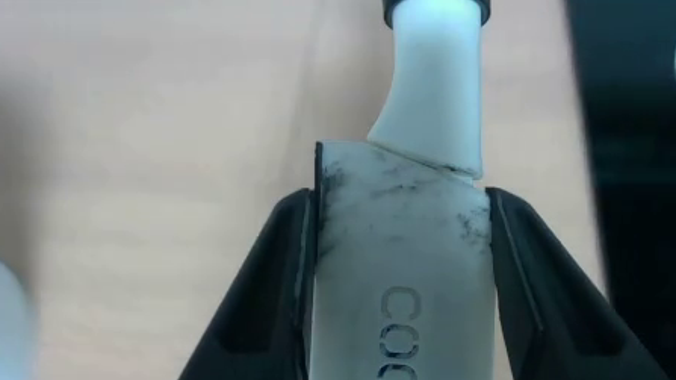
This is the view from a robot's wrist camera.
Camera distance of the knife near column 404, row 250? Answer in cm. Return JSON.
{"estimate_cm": 11.8}
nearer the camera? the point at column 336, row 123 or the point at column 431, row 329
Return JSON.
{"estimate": "point at column 431, row 329"}
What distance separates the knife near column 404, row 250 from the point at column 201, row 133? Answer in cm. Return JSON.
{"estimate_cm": 27.7}
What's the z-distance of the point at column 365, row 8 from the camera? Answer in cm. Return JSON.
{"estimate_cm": 41.1}
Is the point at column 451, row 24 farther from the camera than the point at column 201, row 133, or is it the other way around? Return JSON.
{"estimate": "point at column 201, row 133"}
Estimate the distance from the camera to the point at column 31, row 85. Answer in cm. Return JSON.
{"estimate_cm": 41.4}
